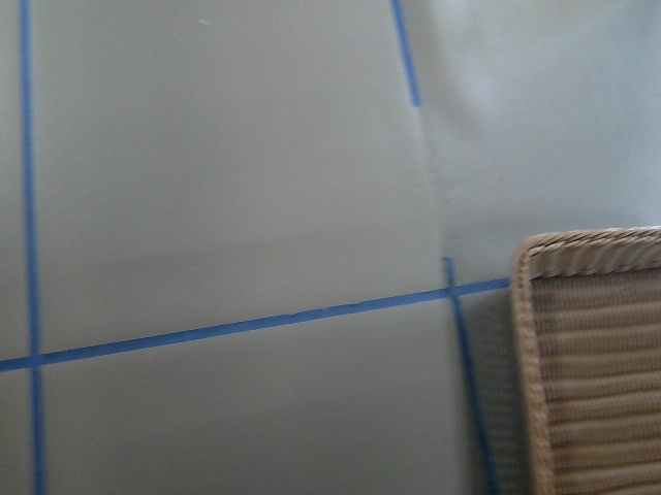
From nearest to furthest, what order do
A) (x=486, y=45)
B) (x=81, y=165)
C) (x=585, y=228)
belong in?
(x=81, y=165) → (x=585, y=228) → (x=486, y=45)

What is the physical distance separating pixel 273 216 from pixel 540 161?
298mm

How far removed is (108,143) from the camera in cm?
48.3

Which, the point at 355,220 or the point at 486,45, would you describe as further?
the point at 486,45

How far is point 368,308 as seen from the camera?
18.65 inches

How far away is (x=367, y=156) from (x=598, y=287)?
0.903 ft

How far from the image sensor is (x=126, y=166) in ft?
1.576

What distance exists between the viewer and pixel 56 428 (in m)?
0.427

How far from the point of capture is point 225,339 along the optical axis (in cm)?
45.7

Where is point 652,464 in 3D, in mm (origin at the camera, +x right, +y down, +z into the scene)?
(313, 209, 464)

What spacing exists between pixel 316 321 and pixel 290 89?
248mm

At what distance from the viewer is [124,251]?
0.464 meters

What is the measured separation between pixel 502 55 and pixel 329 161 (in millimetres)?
240

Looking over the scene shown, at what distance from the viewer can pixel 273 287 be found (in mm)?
471

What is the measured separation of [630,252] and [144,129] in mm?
498

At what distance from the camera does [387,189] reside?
502mm

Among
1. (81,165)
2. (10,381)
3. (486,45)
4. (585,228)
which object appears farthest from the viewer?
(486,45)

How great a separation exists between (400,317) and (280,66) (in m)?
0.295

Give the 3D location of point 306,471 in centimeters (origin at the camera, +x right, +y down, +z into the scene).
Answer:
(-2.3, 20.3, 44.0)

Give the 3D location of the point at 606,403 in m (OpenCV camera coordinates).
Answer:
(0.271, 0.151, 0.471)

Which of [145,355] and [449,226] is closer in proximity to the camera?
[145,355]

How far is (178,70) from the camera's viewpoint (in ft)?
1.659

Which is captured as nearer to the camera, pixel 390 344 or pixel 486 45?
pixel 390 344
